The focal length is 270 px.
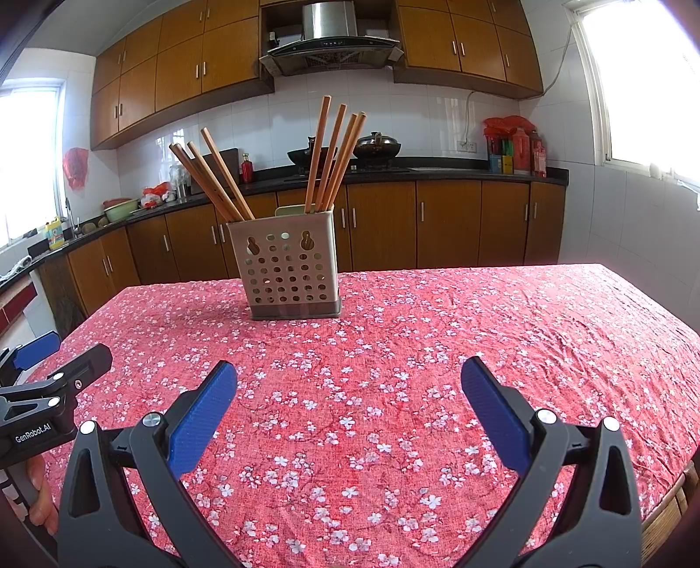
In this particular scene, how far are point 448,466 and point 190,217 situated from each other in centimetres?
166.0

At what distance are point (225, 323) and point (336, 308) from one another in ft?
0.54

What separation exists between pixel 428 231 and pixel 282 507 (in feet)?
4.93

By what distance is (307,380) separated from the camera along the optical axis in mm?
253

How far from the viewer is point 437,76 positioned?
1348 mm

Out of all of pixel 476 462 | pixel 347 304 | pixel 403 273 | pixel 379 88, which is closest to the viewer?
pixel 476 462

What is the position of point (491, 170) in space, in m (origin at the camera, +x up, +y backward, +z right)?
(0.826, -1.646, 1.027)

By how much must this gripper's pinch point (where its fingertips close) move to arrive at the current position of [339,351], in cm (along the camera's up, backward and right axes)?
(-3.8, -16.6, -1.2)

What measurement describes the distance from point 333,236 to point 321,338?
0.12 metres

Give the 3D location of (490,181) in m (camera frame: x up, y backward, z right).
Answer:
(0.604, -1.348, 0.823)

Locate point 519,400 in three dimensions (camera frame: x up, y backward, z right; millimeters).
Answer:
(-40, -72, 58)

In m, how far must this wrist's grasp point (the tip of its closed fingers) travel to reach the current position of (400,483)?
0.11

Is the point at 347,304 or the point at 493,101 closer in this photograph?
the point at 347,304

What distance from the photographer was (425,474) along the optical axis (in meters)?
0.15

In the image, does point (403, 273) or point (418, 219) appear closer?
point (403, 273)

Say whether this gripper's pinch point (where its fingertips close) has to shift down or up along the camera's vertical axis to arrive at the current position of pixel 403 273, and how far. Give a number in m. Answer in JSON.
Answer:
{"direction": "up", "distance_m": 0.056}

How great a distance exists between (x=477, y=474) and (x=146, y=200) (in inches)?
93.95

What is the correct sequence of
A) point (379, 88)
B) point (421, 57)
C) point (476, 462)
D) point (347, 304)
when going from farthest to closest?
point (379, 88)
point (421, 57)
point (347, 304)
point (476, 462)

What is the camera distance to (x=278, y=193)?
1.35m

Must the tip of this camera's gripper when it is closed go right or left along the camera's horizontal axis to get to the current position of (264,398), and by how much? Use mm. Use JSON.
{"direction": "left", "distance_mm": 82}

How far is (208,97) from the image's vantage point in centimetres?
130.0

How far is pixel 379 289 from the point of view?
42.8 cm

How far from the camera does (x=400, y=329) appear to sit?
0.33 meters

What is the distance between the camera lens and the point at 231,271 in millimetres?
1516

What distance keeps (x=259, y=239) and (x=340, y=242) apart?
1.19 meters

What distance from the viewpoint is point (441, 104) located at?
162.7 cm

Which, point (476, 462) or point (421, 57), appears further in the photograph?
point (421, 57)
